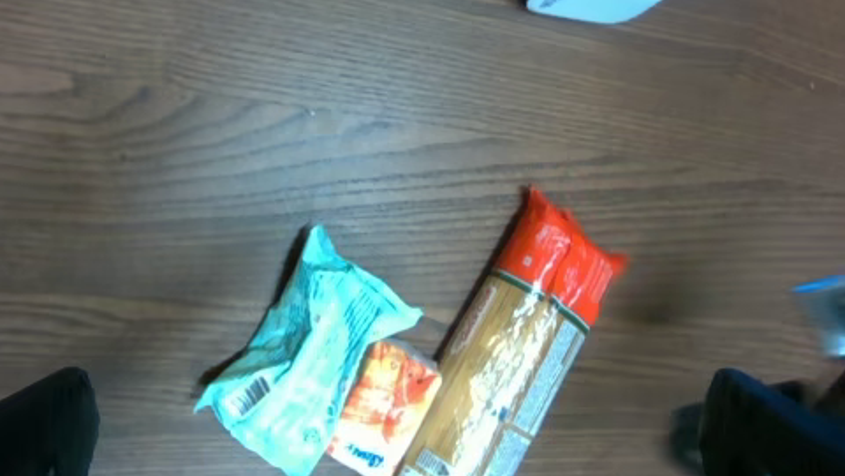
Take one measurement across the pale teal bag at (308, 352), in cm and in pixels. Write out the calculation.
True span ≈ 12.1 cm
Edges: (245, 444), (366, 271)
Span in the image = sqrt((366 - 245)^2 + (444 - 271)^2) = 211 px
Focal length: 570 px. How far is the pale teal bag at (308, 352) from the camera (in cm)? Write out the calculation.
Distance from the camera = focal length * true span / span in the image = 570 * 12.1 / 211 = 32.7 cm
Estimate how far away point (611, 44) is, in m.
0.428
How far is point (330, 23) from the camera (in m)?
0.361
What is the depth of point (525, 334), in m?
0.366
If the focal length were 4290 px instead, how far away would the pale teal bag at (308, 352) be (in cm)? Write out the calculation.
Distance from the camera = focal length * true span / span in the image = 4290 * 12.1 / 211 = 246.0 cm
